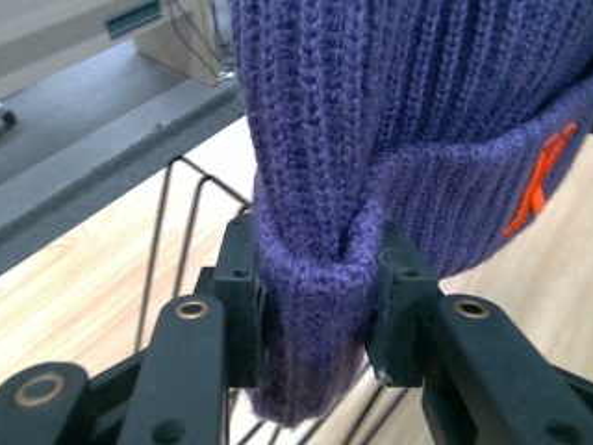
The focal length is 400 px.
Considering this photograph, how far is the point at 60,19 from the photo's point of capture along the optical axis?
1.131 m

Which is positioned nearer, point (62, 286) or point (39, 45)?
point (62, 286)

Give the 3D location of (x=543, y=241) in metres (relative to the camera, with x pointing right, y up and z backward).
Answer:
(0.237, -0.019, -0.403)

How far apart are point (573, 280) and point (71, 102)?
182.5 cm

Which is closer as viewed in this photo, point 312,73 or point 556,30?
point 312,73

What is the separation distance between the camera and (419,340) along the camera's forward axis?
0.224ft

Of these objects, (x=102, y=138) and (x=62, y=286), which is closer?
(x=62, y=286)

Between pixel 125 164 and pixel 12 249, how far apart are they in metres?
0.452

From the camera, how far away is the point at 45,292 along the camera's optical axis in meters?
0.367

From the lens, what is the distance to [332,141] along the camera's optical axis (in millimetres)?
66

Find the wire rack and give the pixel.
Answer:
(171, 214)

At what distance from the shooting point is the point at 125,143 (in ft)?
4.761

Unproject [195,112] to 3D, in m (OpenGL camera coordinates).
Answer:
(-0.410, 0.446, -1.601)

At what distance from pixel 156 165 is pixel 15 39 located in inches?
21.07

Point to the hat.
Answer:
(430, 112)

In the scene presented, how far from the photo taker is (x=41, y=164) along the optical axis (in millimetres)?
1380

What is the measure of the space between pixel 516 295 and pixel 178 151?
4.218 ft

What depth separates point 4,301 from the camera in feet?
1.181

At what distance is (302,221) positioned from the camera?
7.2 centimetres
